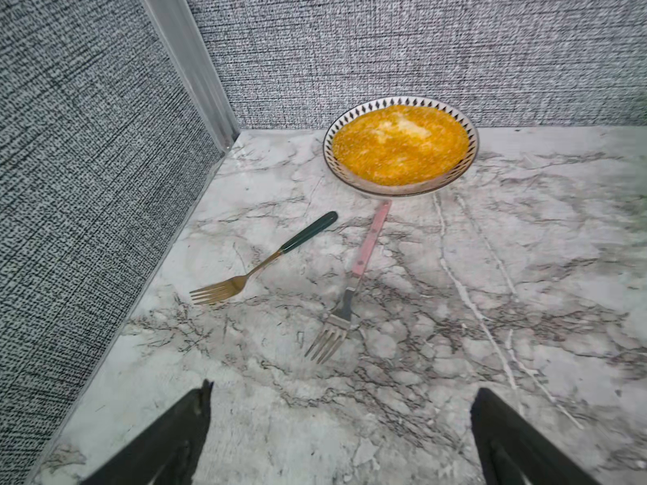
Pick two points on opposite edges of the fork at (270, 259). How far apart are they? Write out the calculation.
True span ≈ 17.4 cm
Edges: (194, 304), (326, 227)
Span in the image = sqrt((326 - 194)^2 + (304 - 227)^2) = 153 px
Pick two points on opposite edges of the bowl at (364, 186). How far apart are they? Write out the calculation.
True span ≈ 20.0 cm
Edges: (323, 151), (478, 141)
Span in the image = sqrt((478 - 323)^2 + (151 - 141)^2) = 155 px
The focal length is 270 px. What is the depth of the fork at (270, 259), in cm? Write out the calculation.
Distance = focal length * true span / span in the image = 270 * 17.4 / 153 = 30.7 cm
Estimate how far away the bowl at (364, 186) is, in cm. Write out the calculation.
Distance = focal length * true span / span in the image = 270 * 20.0 / 155 = 34.8 cm
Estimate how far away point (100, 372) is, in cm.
27.6
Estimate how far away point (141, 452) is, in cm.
6.5
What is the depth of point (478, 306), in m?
0.264
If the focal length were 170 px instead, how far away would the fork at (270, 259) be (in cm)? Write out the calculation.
Distance = focal length * true span / span in the image = 170 * 17.4 / 153 = 19.3 cm
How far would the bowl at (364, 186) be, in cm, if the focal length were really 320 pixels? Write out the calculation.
Distance = focal length * true span / span in the image = 320 * 20.0 / 155 = 41.3 cm
